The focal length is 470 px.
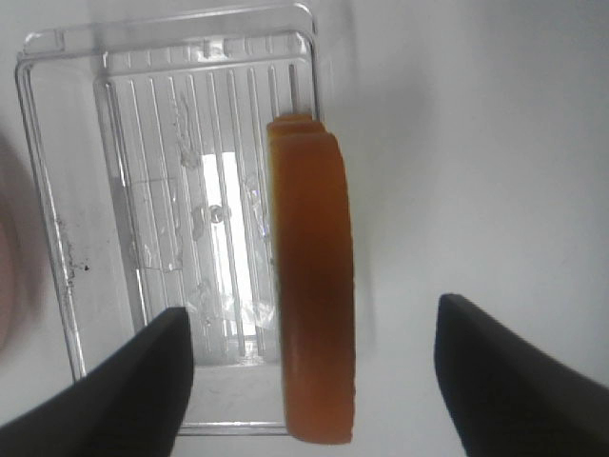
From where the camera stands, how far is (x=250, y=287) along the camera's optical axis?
0.273m

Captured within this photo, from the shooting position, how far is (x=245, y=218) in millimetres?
265

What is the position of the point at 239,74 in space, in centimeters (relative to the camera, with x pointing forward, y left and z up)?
(24.9, 3.4, 7.1)

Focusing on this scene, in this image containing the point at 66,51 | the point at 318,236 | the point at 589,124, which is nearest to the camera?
the point at 318,236

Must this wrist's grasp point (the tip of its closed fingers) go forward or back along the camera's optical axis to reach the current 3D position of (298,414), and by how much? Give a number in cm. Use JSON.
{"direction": "forward", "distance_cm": 2.2}

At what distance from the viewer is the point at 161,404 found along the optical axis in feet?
0.323

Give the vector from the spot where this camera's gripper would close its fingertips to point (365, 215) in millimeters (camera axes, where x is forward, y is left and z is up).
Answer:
(136, -33, 29)

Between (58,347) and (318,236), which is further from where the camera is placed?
(58,347)

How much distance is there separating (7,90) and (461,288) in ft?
0.889

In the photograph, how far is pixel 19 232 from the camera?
283 millimetres

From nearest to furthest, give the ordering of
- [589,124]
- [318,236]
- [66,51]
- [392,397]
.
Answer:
1. [318,236]
2. [589,124]
3. [66,51]
4. [392,397]

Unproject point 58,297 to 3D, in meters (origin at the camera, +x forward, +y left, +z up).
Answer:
(0.289, 0.148, -0.052)

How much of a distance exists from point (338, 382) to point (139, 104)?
0.623 feet

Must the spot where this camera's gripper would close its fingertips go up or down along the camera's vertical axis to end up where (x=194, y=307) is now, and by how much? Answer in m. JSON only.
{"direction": "down", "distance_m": 0.025}

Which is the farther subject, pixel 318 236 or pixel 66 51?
pixel 66 51

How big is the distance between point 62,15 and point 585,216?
0.950 feet

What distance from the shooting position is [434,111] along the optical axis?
0.791 ft

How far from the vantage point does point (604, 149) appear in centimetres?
23.6

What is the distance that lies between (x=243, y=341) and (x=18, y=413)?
0.162m

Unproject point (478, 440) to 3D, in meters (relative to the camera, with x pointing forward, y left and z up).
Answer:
(0.098, -0.035, -0.046)

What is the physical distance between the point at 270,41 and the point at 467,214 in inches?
5.33

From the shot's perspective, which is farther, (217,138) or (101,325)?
(101,325)

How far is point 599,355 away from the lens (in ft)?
0.847

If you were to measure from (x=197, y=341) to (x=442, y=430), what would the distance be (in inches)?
5.98

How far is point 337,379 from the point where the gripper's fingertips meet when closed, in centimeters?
2.3

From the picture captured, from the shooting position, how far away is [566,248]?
0.814 feet

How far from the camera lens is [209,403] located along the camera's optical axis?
29.3 centimetres
